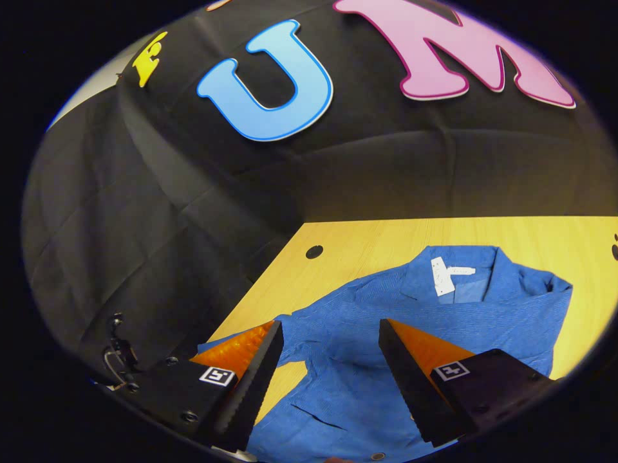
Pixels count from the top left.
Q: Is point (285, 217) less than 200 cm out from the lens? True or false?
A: true
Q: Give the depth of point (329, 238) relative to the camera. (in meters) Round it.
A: Maybe 0.59 m.
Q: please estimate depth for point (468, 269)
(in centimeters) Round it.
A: Approximately 28 cm.
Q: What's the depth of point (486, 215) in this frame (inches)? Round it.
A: 13 in.
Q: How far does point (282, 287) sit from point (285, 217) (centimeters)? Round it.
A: Close to 29 cm.
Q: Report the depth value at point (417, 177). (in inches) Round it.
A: The depth is 15 in.
